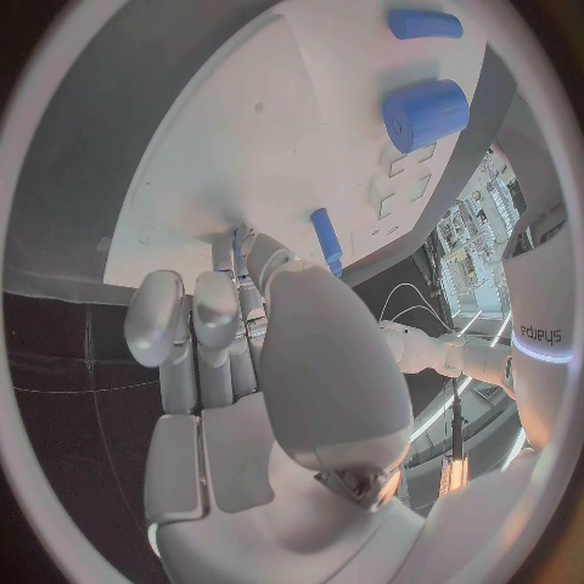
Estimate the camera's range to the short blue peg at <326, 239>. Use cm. 13.6
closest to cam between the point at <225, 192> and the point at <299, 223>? point at <225, 192>
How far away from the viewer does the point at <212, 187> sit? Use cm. 9.6
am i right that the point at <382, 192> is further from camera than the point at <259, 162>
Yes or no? yes
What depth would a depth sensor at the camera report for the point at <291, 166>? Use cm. 10.5
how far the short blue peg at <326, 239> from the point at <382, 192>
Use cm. 7.8
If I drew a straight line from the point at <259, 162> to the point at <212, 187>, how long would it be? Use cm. 3.4
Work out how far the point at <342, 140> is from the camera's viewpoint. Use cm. 9.7
